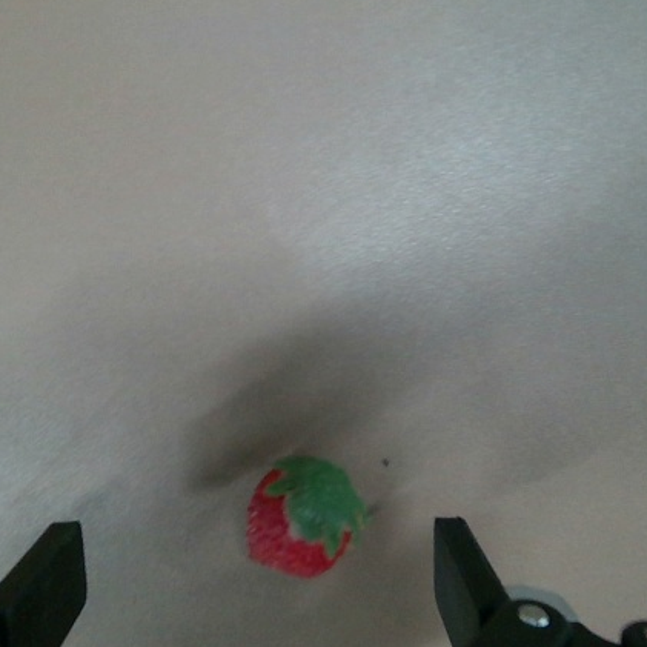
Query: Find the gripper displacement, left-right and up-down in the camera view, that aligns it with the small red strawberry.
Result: right: 1.3 centimetres and up: 0.6 centimetres
